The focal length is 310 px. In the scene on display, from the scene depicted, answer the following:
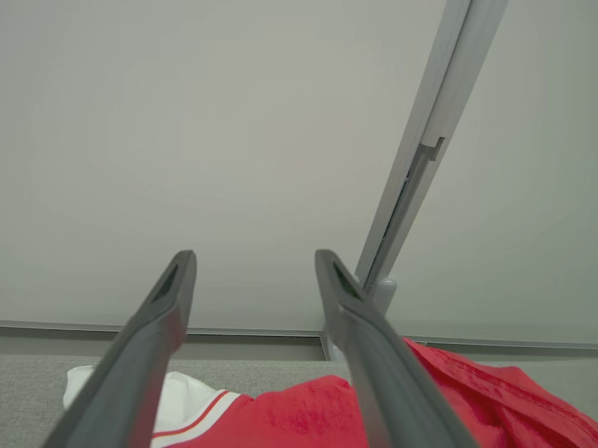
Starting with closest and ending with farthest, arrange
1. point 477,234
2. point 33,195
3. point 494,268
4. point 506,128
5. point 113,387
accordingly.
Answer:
point 113,387 < point 33,195 < point 506,128 < point 477,234 < point 494,268

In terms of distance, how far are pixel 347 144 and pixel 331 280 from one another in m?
0.387

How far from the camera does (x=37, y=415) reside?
0.183 metres

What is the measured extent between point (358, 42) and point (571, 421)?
409mm

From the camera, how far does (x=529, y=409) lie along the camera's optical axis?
0.726 feet

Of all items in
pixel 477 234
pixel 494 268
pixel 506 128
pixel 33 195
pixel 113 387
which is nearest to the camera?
pixel 113 387

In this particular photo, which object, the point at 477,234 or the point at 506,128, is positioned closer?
the point at 506,128

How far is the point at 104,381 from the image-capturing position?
2.12 inches

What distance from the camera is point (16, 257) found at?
44.6 cm

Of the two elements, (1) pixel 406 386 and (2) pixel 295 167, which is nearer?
(1) pixel 406 386

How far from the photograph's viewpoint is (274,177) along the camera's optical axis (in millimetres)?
457

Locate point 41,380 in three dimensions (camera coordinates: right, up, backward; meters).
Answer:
(-0.201, -0.123, -0.208)

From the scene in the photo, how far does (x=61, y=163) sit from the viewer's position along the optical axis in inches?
15.18

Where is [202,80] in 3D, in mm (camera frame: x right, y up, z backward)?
(-117, 176, -370)

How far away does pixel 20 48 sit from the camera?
310mm

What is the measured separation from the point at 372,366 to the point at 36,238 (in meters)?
0.568

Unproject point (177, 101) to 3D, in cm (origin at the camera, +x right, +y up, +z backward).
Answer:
(-15.2, 15.5, -37.6)

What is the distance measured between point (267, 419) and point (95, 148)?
39.1 cm

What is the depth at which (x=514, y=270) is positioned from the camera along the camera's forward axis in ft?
2.025

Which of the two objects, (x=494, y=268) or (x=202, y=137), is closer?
(x=202, y=137)

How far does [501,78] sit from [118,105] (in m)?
0.489

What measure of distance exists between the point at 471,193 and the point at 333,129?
0.805ft

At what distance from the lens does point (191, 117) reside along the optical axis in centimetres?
39.0
